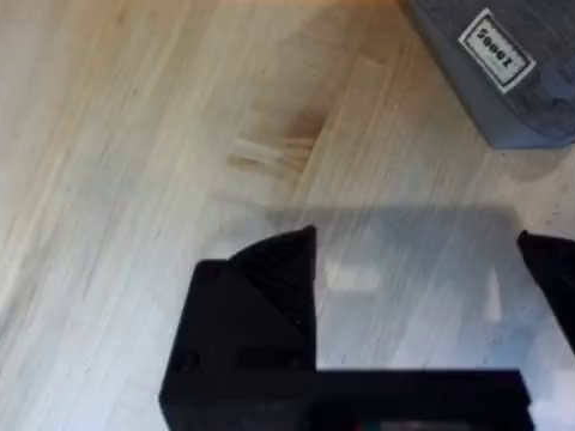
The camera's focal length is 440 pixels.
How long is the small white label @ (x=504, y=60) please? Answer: That's around 35 millimetres.
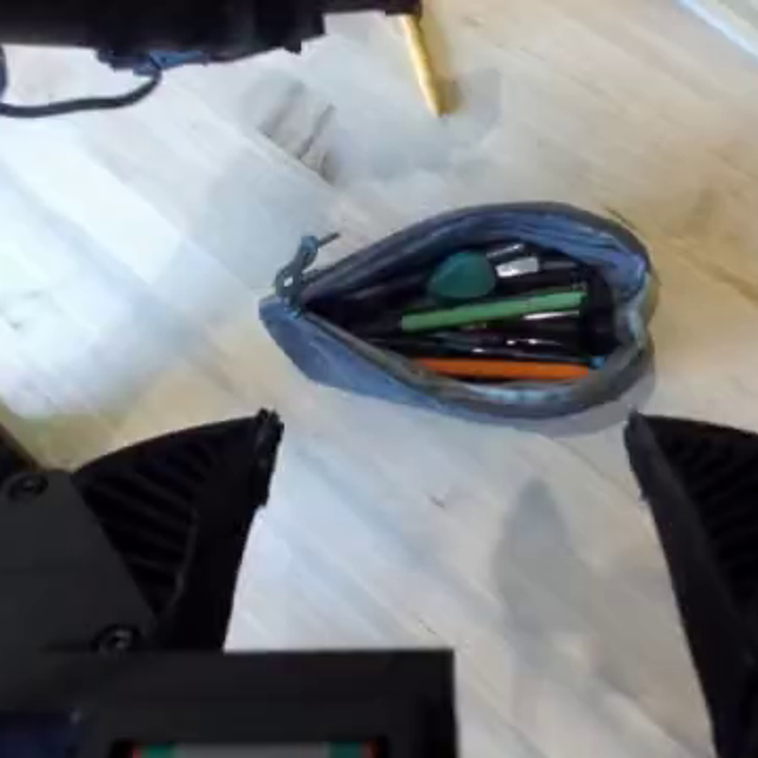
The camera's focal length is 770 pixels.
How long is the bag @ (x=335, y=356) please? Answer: That's around 227 millimetres.
